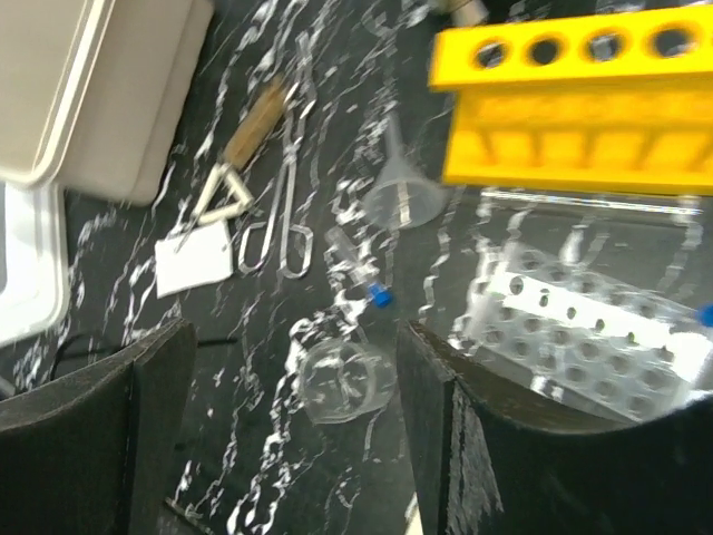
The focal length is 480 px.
Prompt: left shift needed to align gripper with the test tube seen at (360, 272)?
Response: no

Prompt: what's the side-to-side gap from the fingers to the yellow rack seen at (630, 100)
In cm, please. Round it.
Response: right by 23 cm

Prompt: camera to the yellow rack distance pls
In cm, please. Round it.
Response: 33 cm

